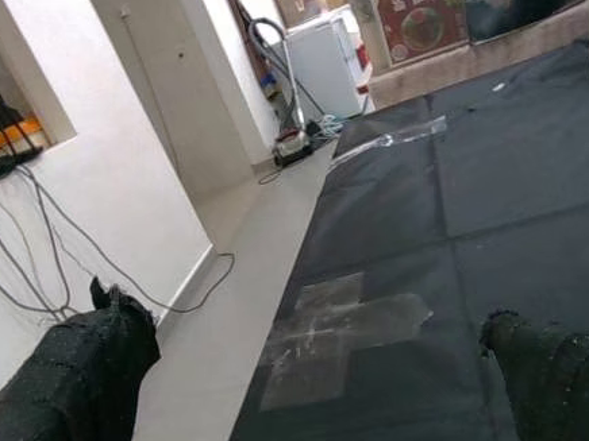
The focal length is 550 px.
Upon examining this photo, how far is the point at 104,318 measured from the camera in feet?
0.29

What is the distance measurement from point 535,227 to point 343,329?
0.514 ft

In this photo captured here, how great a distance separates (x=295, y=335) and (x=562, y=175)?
255 mm

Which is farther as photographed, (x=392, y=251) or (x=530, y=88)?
(x=530, y=88)

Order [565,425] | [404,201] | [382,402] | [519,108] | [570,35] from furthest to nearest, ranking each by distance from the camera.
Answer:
[570,35]
[519,108]
[404,201]
[382,402]
[565,425]

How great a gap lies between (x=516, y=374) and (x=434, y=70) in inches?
46.26

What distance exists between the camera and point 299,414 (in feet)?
0.99

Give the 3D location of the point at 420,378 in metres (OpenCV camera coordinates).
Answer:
(0.068, 0.085, 0.291)

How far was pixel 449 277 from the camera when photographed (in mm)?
374

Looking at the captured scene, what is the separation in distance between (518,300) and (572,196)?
5.26 inches

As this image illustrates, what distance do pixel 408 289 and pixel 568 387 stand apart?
12.09 inches

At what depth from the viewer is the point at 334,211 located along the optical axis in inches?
22.55

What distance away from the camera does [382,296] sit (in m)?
0.38

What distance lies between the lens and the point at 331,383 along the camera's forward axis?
31.5 cm

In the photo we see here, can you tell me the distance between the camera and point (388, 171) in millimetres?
617

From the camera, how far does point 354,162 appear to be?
27.38 inches

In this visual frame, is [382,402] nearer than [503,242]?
Yes

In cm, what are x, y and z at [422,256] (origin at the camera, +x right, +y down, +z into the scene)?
(9.6, 2.8, 41.4)

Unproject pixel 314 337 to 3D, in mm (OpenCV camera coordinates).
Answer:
(13, 80, 369)

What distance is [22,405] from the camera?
6.6 centimetres

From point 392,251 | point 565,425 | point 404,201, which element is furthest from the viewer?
point 404,201

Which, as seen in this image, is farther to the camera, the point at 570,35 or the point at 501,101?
the point at 570,35
